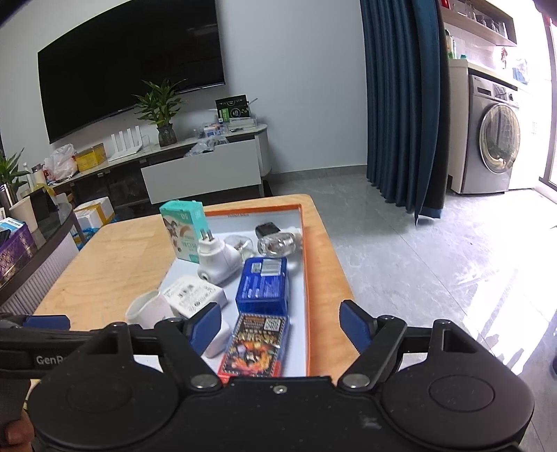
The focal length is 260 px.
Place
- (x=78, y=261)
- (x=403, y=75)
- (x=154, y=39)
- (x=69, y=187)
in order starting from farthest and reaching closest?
(x=69, y=187)
(x=154, y=39)
(x=403, y=75)
(x=78, y=261)

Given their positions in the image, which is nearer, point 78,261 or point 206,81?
point 78,261

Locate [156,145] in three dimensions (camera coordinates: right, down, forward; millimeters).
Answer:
(-772, -618, 1418)

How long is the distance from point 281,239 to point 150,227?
0.382 m

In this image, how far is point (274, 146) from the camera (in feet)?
5.410

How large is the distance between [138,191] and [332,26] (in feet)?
5.256

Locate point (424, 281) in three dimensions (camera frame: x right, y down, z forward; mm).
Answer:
(534, 138, 849)

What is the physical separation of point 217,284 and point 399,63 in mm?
1316

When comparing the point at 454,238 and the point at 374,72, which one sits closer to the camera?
the point at 454,238

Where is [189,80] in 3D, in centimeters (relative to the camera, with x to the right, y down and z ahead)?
(-54.8, -99.0, 127.3)

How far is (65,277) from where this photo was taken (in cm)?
42.3

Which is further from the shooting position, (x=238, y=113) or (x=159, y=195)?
(x=238, y=113)

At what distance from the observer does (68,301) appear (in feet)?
1.181

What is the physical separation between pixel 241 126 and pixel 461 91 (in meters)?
1.381

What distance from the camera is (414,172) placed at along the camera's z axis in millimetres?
1137

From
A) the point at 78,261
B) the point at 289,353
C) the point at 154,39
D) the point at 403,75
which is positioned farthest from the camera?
the point at 154,39

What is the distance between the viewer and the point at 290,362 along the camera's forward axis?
0.813ft

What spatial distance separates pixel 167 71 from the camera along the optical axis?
121.3 centimetres

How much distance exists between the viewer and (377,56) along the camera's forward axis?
3.682 feet

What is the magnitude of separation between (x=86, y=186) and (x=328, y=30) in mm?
1806

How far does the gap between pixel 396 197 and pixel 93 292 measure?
4.659 feet

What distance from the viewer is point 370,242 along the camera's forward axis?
109.7 centimetres

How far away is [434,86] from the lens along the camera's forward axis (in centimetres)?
78.3
